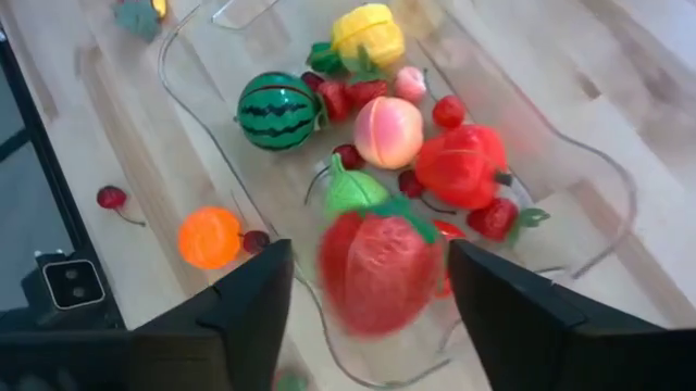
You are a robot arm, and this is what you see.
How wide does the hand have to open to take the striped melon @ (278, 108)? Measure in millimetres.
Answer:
59
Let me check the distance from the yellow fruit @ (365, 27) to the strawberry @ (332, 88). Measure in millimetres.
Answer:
51
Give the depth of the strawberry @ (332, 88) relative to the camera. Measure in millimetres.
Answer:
277
